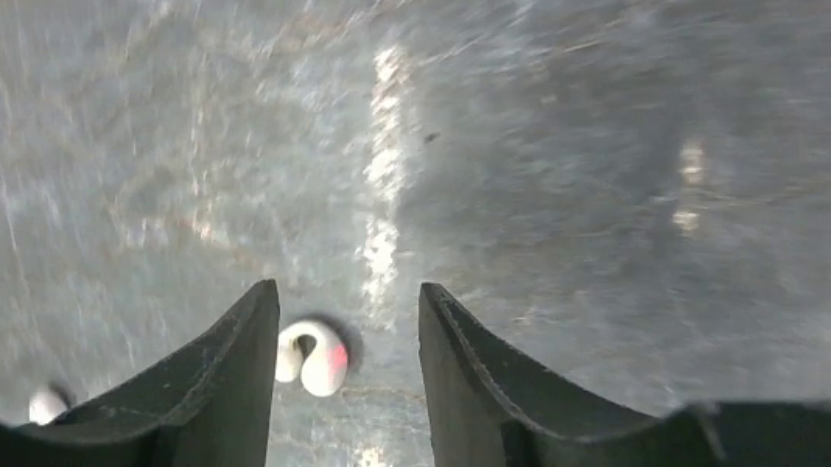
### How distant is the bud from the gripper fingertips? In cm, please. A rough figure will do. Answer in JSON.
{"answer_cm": 6}

